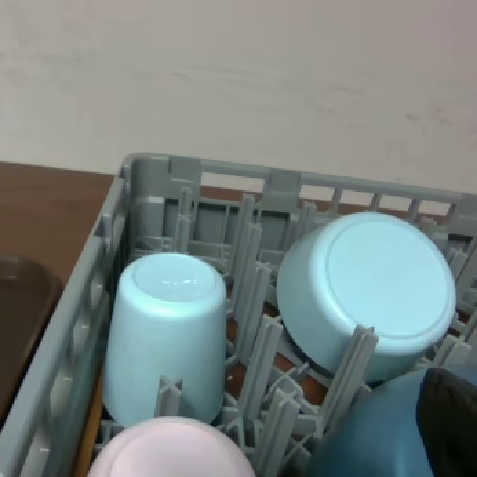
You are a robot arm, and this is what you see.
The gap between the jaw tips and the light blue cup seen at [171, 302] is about 4.9 in.
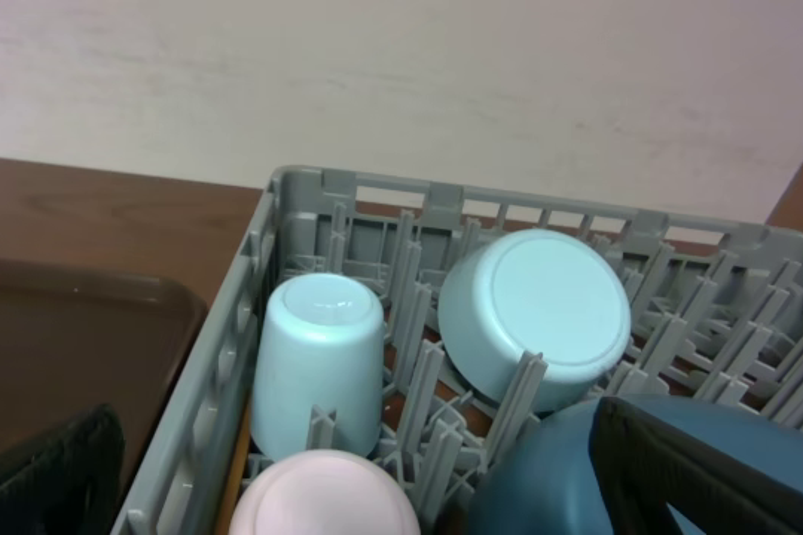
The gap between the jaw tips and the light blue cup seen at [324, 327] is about 4.9 in.
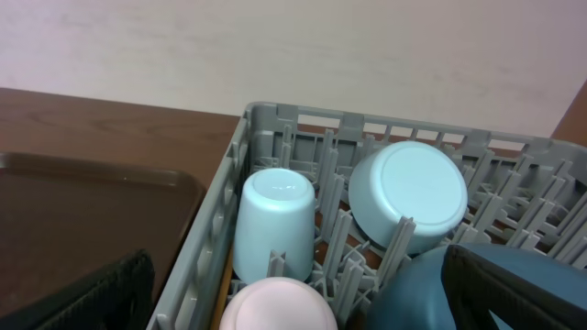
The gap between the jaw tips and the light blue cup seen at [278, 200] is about 5.0 in.
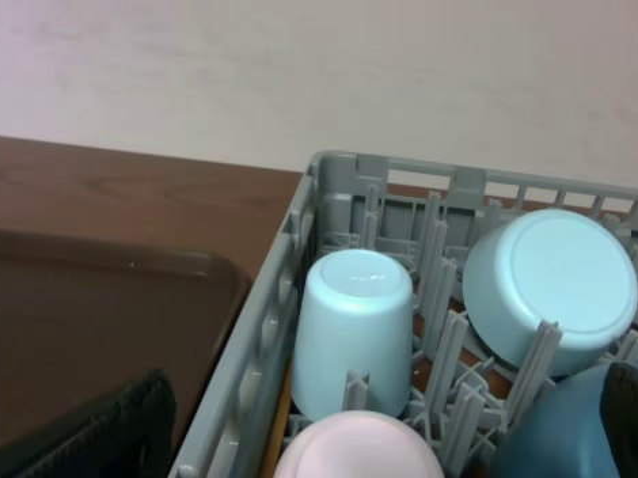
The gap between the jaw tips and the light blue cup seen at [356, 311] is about 4.8 in.
